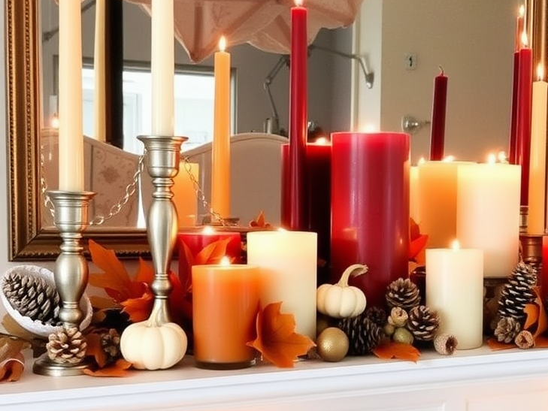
Is the white pillar candle at [163, 16] more distant from the camera than 100 cm? Answer yes or no.
yes
what is distance of the orange pillar candle at [224, 313] to the camera
151 cm
The silver candlestick holder at [162, 214] and point [322, 114]: which is further from the camera?
point [322, 114]
Estimate the distance that separates the white pillar candle at [163, 16] and the orange pillar candle at [224, 313].
29 cm
Straight-line distance, the silver candlestick holder at [162, 214] to the red pillar candle at [298, 122]?
19 cm
Checking: how far is the red pillar candle at [298, 122] from my camera right now?
161 cm
What's the straight distance from point [522, 285] over to point [404, 364]?
19 cm
